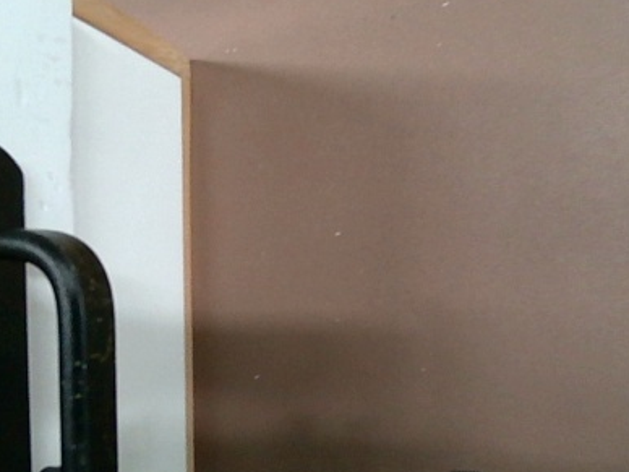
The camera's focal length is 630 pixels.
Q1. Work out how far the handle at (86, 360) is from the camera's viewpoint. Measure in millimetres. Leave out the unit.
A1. 133

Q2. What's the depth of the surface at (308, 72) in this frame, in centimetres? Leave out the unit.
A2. 29.2

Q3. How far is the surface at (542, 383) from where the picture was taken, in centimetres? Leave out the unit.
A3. 26.1

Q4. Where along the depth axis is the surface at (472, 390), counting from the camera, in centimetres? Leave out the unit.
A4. 26.9

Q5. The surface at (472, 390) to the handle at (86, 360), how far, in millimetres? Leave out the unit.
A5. 184

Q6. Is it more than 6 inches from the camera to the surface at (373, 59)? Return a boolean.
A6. true

